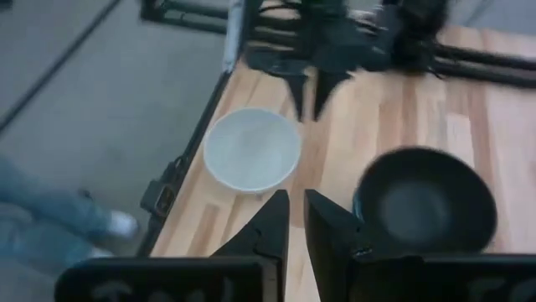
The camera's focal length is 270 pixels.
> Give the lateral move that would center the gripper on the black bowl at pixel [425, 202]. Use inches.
right: 8.0in
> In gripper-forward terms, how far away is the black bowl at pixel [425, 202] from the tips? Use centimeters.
22.9cm
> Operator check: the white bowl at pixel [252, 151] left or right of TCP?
left
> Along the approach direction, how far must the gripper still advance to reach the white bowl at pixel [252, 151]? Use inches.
14.4in
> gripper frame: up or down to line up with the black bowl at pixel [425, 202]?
down
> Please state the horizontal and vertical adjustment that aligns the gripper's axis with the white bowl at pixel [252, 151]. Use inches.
left: 1.6in, down: 4.6in
